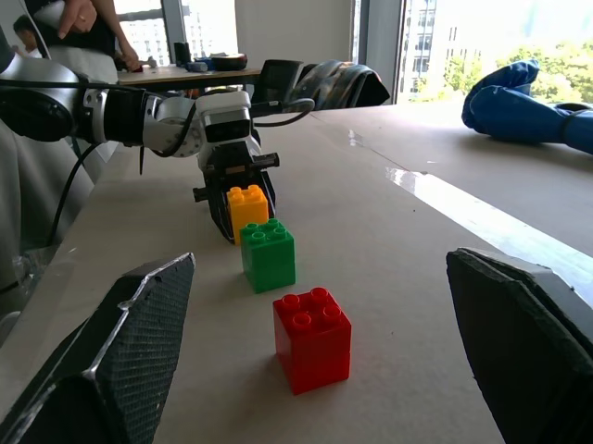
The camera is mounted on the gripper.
Query: Check whether the distance from the camera to the red cube at pixel (313, 338) exceeds 0.3m. True or false?
Result: False.
Query: If I'm looking through this camera, how far away is point (88, 207)?
Result: 0.391m or so.
Query: Order point (463, 143) and point (422, 250) by distance to the camera: which is closest?
Result: Should be point (422, 250).
Query: The red cube at pixel (313, 338) is how far from point (463, 143)?
Result: Roughly 0.500m.
Query: At what distance from the camera does point (286, 287) appear?
Result: I'd estimate 0.260m.
Query: Could you estimate how far point (329, 201) is from the camera?
Result: 0.385m from the camera.
